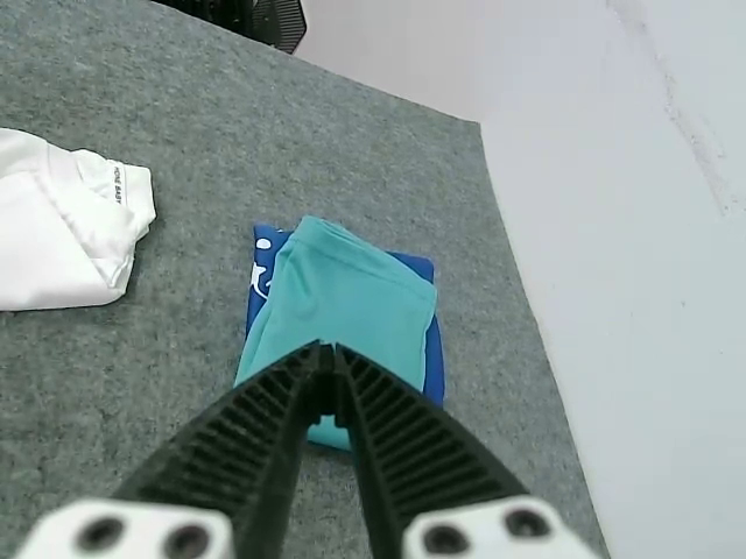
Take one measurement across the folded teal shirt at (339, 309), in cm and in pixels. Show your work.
Real span: about 13.8 cm
Opposite edges: (267, 299), (428, 323)
Span in the image = sqrt((428 - 267)^2 + (323 - 299)^2) = 163 px
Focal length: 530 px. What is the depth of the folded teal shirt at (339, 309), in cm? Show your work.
Distance from the camera = focal length * real span / span in the image = 530 * 13.8 / 163 = 44.9 cm
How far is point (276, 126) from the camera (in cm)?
52.5
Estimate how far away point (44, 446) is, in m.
0.302
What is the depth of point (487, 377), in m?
0.529
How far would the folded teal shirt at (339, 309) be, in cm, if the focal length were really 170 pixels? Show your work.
Distance from the camera = focal length * real span / span in the image = 170 * 13.8 / 163 = 14.4 cm
